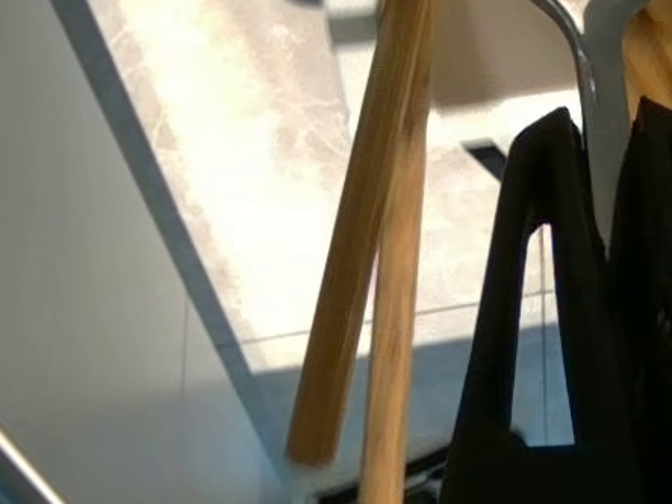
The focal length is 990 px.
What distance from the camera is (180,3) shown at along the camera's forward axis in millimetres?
927

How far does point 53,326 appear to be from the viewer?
0.721 m

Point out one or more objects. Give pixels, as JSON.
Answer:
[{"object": "wooden chopsticks", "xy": [380, 165]}]

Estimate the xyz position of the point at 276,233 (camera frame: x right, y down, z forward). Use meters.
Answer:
(-0.063, -0.022, 1.169)

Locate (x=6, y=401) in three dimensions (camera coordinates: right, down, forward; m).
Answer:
(-0.184, 0.085, 0.622)

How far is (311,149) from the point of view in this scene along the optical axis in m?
1.071

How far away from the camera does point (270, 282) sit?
1.237 m

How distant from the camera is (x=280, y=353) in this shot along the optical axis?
4.454 ft

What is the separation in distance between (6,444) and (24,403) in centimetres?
5.0

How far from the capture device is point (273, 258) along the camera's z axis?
1.203 meters

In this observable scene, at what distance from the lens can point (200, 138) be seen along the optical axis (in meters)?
1.054

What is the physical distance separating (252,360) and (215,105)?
0.441 meters

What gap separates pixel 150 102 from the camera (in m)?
1.016
